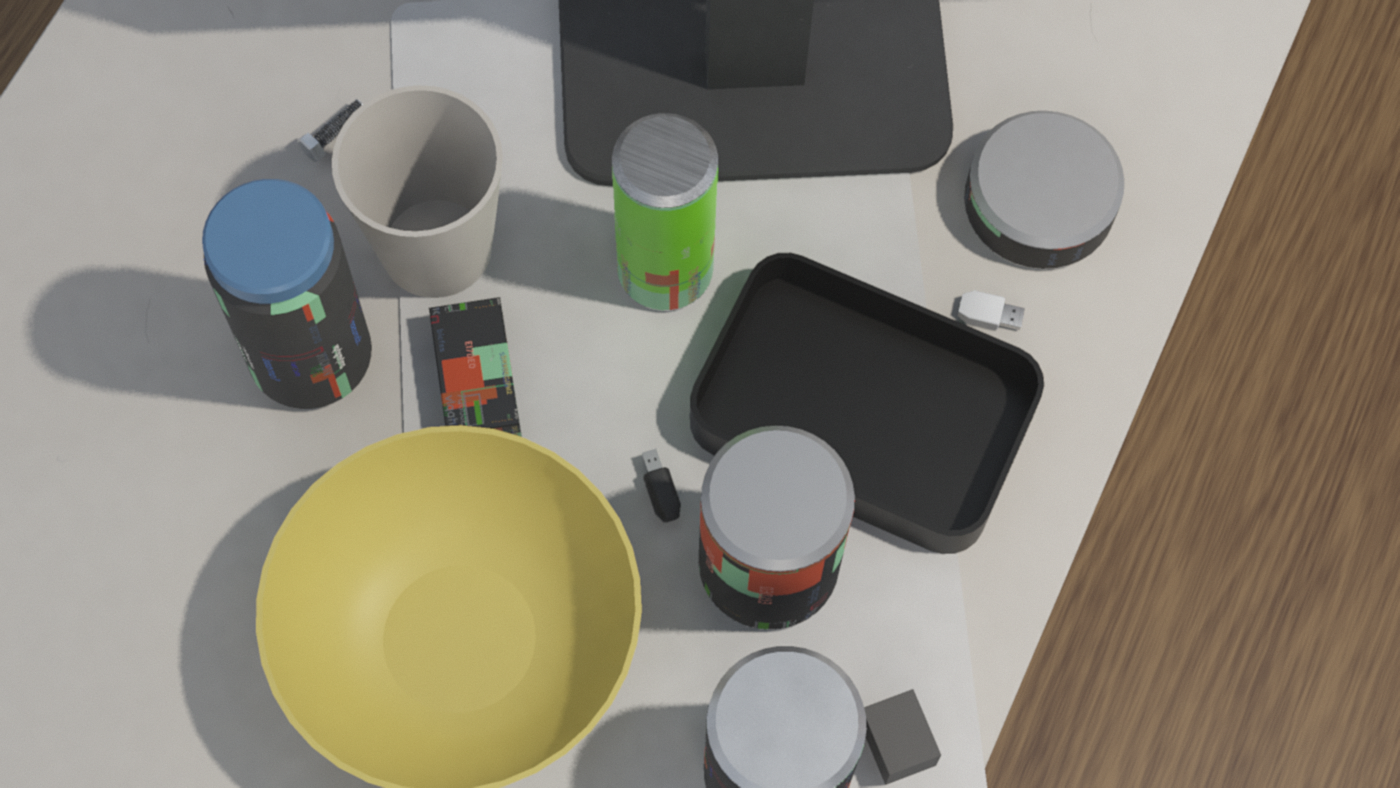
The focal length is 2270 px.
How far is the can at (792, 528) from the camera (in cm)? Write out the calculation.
Real span ≈ 7.1 cm
Opposite edges: (700, 524), (848, 531)
Span in pixels = sqrt((848 - 700)^2 + (531 - 524)^2) = 148 px
Distance = focal length * real span / span in pixels = 2270 * 7.1 / 148 = 108.9 cm
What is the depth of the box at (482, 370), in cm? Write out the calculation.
Real span ≈ 3.9 cm
Opposite edges: (438, 377), (510, 366)
Span in pixels = sqrt((510 - 438)^2 + (377 - 366)^2) = 73 px
Distance = focal length * real span / span in pixels = 2270 * 3.9 / 73 = 121.3 cm
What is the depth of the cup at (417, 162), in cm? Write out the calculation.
Real span ≈ 11.2 cm
Opposite edges: (377, 96), (484, 269)
Span in pixels = sqrt((484 - 377)^2 + (269 - 96)^2) = 203 px
Distance = focal length * real span / span in pixels = 2270 * 11.2 / 203 = 125.2 cm
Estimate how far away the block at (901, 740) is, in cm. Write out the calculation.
Real span ≈ 3.9 cm
Opposite edges: (885, 699), (914, 773)
Span in pixels = sqrt((914 - 885)^2 + (773 - 699)^2) = 79 px
Distance = focal length * real span / span in pixels = 2270 * 3.9 / 79 = 112.1 cm
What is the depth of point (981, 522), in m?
1.170
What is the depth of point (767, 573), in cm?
108.4
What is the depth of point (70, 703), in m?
1.161
